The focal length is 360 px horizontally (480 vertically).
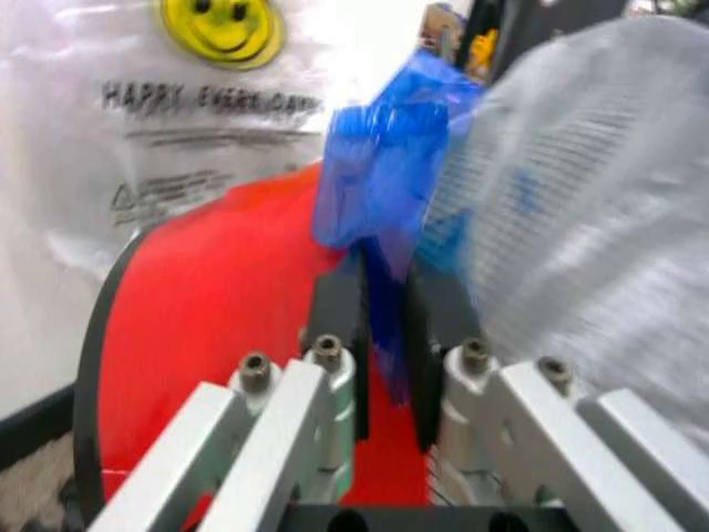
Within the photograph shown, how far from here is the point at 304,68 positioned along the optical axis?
0.403m

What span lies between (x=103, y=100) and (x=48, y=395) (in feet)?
0.901

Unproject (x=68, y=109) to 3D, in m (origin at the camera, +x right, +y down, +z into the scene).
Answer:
(-0.207, -0.087, 0.259)

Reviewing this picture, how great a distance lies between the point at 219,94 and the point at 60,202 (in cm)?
15.3

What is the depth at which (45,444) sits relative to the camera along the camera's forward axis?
1.341ft

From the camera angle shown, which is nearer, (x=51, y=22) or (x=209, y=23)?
(x=51, y=22)

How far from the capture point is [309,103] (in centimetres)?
42.0

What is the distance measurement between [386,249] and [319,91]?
33.6cm

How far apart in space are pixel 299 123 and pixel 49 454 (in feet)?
1.318

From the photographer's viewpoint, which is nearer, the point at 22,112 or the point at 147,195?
the point at 22,112

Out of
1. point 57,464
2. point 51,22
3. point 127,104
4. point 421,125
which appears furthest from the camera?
point 57,464

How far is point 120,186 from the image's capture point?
0.986ft

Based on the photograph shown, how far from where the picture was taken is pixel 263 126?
396 mm

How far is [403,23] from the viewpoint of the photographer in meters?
0.670

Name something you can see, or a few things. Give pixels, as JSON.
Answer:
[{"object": "bag", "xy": [382, 188]}]

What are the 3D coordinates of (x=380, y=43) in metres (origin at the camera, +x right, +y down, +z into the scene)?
(0.050, -0.299, 0.634)

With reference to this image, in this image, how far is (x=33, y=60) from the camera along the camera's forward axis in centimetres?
23.9

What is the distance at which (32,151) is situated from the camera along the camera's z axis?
25.3cm
